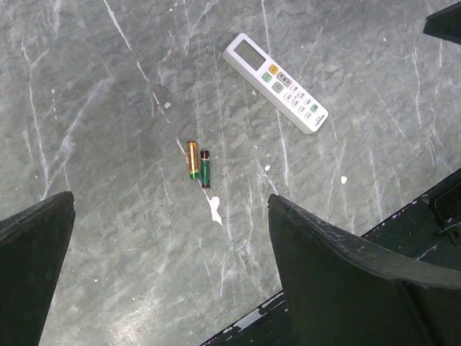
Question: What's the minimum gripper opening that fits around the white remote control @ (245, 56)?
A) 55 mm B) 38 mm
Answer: B)

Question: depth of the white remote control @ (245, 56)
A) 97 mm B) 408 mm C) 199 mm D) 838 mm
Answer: B)

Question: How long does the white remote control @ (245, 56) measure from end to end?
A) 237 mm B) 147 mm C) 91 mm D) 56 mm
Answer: B)

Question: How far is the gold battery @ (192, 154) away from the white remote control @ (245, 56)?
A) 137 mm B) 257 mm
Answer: A)

